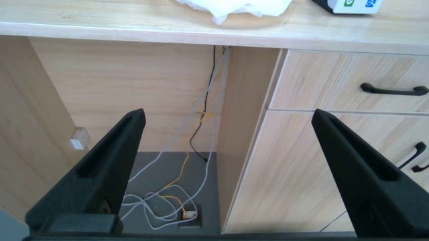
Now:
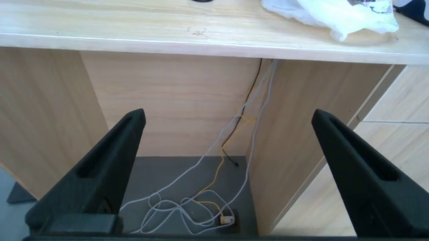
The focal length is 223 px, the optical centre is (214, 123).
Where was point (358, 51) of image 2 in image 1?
[228, 33]
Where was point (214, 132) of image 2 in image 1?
[179, 127]
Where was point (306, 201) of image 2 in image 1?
[248, 195]
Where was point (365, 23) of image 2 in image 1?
[237, 6]
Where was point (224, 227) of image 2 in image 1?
[186, 222]
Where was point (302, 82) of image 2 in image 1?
[241, 74]
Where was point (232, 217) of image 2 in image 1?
[195, 212]
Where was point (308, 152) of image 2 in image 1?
[242, 145]
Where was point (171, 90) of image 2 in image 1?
[129, 83]
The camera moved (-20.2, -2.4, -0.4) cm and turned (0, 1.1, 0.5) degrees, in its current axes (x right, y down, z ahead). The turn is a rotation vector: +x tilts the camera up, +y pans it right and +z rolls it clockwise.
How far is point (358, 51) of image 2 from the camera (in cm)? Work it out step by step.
Same point in image 1: (228, 33)
Lens distortion: small
With the camera's turn undone = (228, 33) rotated by (0, -1.1, -0.5) degrees = (223, 33)
Shift in x = 223 - 358 = -135 px
Pixels from centre = 223 - 214 = 9 px
Depth = (focal length × move right - pixels from centre × move ahead) / shift = (223 × (-20.2) - 9 × (-0.4)) / (-135) = (-4504.6 - (-3.6)) / (-135) = -4501 / (-135) = 33.3 cm
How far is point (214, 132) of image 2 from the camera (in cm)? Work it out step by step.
Same point in image 1: (179, 127)
Lens distortion: small
With the camera's turn undone = (179, 127) rotated by (0, -1.1, -0.5) degrees = (175, 127)
Shift in x = 175 - 214 = -39 px
Pixels from centre = 175 - 214 = -39 px
Depth = (focal length × move right - pixels from centre × move ahead) / shift = (223 × (-20.2) - (-39) × (-0.4)) / (-39) = (-4504.6 - 15.6) / (-39) = -4520.2 / (-39) = 115.9 cm
